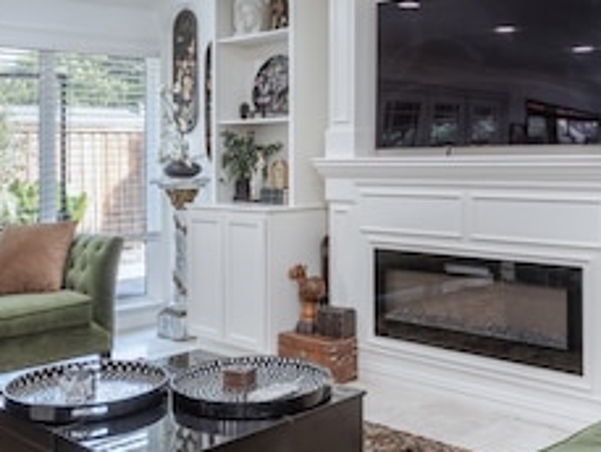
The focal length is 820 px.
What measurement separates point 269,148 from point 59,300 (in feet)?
5.55

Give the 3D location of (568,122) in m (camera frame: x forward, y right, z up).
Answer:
(3.79, 1.24, 0.48)

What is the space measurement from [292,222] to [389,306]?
766 millimetres

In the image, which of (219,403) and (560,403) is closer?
(219,403)

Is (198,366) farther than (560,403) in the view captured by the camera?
No

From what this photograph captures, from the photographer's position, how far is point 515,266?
13.2 ft

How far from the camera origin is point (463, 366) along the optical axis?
420 cm

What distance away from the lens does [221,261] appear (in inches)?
199

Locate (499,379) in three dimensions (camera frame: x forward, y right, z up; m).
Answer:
(4.06, 0.97, -0.74)

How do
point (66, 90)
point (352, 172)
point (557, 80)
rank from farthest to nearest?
point (66, 90) > point (352, 172) > point (557, 80)

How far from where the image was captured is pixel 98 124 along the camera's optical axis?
19.5 feet

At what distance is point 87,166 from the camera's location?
592 cm

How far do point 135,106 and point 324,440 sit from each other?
4.03 metres

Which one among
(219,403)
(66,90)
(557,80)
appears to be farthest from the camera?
(66,90)

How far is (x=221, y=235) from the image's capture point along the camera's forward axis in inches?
200

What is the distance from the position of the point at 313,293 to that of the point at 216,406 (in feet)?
7.22

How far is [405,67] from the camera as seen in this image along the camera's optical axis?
4.43 m

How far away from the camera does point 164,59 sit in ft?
20.2

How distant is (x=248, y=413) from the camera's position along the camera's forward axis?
8.40 feet

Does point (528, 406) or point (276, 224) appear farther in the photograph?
point (276, 224)

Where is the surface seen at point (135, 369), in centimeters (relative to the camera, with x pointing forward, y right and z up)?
(295, -59, -50)

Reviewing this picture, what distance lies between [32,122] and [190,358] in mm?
3090

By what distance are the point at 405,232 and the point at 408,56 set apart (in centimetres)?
95
